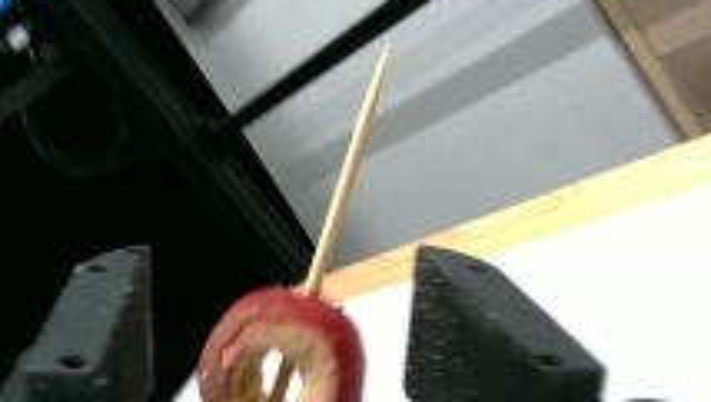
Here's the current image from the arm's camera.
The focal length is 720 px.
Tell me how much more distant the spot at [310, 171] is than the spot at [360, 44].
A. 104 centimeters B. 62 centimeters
B. 62 centimeters
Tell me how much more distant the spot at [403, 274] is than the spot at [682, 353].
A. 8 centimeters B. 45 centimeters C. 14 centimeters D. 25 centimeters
D. 25 centimeters
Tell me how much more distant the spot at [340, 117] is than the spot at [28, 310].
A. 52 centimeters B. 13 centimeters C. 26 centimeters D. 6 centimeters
A. 52 centimeters
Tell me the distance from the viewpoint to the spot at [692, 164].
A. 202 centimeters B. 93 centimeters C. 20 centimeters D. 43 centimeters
D. 43 centimeters
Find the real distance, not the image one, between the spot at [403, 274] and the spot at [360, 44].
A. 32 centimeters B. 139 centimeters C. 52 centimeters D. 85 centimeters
D. 85 centimeters
